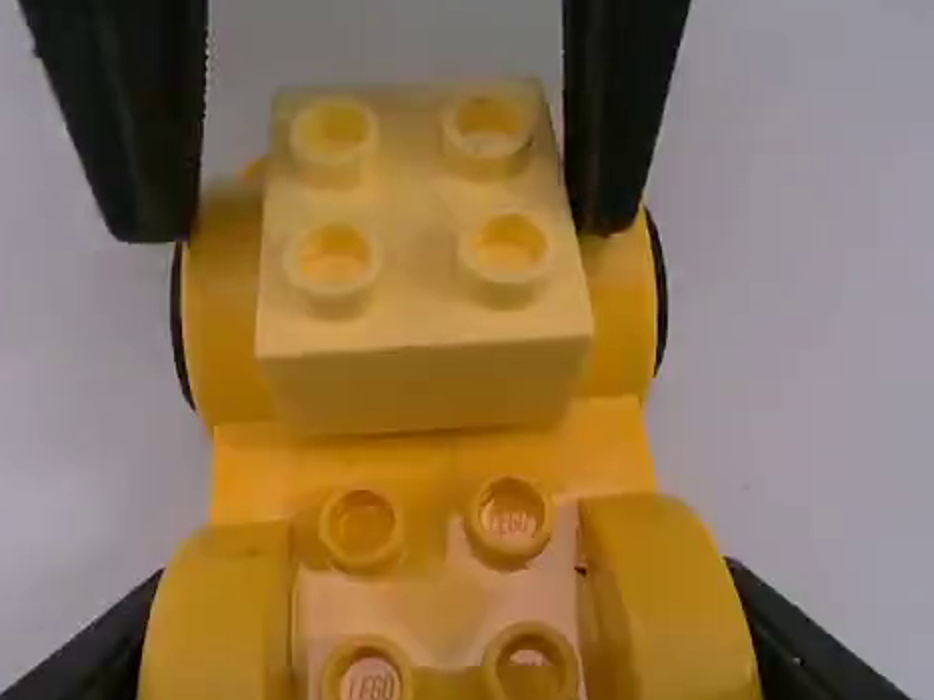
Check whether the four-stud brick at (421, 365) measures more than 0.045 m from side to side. No
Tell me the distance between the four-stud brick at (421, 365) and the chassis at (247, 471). Straight-line distance, the four-stud brick at (421, 365) to the chassis at (247, 471): 2.9 cm.
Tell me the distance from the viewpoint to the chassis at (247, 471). Measured from the camera, the chassis at (247, 471) is 9.1 cm away.
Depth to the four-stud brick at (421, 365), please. The four-stud brick at (421, 365) appears at a camera distance of 7.6 cm.
